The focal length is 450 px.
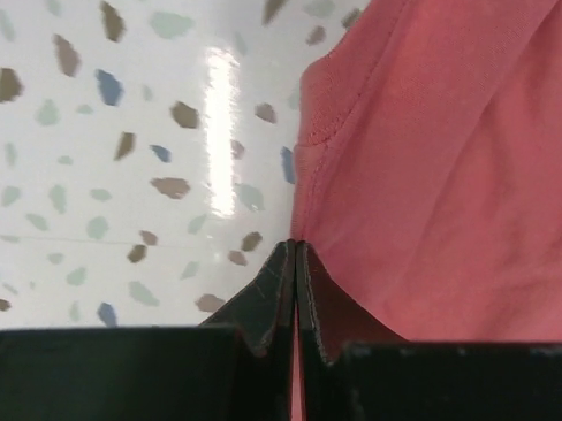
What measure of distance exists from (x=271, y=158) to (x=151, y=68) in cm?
7.5

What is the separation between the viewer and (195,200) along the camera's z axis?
0.247 meters

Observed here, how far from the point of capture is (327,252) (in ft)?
0.699

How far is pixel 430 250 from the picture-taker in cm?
22.8

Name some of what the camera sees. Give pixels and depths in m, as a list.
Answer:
- red cloth (498, 147): 0.208 m

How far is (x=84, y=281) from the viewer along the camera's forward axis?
272 mm

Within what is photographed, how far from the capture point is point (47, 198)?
10.19 inches

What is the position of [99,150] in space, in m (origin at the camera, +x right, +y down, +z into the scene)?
(-0.097, -0.033, 0.246)

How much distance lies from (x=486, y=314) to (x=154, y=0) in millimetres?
231

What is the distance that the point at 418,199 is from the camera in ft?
0.702

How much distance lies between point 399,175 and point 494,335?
0.104m

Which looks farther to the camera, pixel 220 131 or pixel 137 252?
pixel 137 252

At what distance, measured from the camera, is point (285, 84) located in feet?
0.727

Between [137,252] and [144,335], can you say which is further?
[137,252]

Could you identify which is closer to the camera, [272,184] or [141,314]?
[272,184]

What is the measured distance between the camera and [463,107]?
19.9cm

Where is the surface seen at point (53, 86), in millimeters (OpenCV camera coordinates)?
(-119, -65, 239)

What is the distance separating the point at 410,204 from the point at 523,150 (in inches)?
2.30
